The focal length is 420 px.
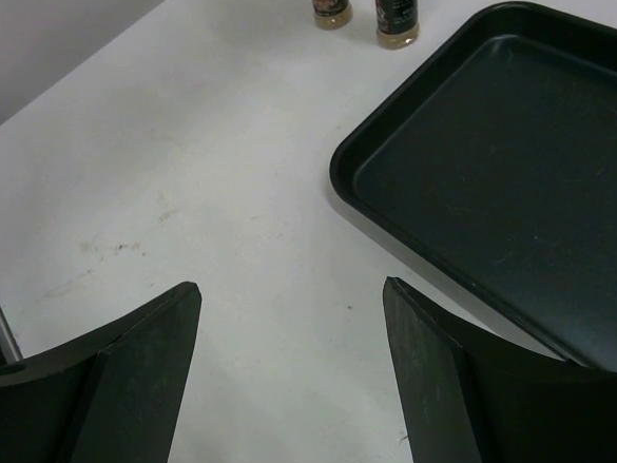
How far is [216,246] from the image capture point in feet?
1.12

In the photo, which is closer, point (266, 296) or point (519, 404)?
point (519, 404)

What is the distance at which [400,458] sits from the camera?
243mm

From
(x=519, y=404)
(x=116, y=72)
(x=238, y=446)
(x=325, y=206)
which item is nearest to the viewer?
(x=519, y=404)

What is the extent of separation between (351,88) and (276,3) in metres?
0.17

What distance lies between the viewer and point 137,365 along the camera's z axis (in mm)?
95

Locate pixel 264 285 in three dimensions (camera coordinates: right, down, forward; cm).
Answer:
(-3.4, 4.1, 31.4)

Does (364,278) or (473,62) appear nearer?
(364,278)

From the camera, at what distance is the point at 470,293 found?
10.87 inches

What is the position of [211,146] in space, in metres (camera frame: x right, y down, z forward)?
(-0.092, -0.081, 0.394)

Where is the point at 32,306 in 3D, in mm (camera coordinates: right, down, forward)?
(-242, 66, 356)

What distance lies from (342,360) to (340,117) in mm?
211

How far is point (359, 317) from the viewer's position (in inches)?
11.28

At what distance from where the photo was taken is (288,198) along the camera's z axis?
346mm

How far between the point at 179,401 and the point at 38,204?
0.38 metres

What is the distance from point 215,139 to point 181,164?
0.04 m

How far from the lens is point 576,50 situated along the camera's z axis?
340mm

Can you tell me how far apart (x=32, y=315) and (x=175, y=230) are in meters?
0.14

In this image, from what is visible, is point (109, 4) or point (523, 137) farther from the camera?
point (109, 4)

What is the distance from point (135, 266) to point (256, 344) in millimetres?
134

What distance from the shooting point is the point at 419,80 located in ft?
1.13

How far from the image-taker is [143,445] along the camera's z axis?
9.8 cm

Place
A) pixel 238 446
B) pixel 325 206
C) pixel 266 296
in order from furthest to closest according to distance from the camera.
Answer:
pixel 325 206
pixel 266 296
pixel 238 446
